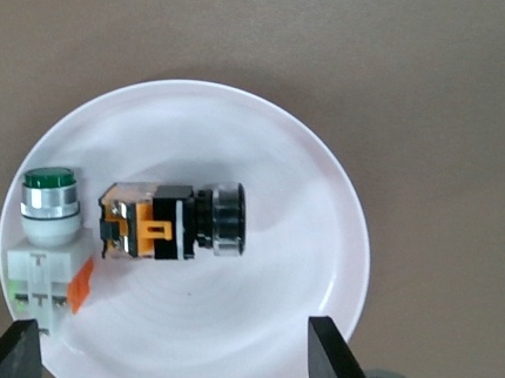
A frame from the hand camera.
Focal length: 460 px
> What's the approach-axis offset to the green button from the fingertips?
56 millimeters.
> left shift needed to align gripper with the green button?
Yep.
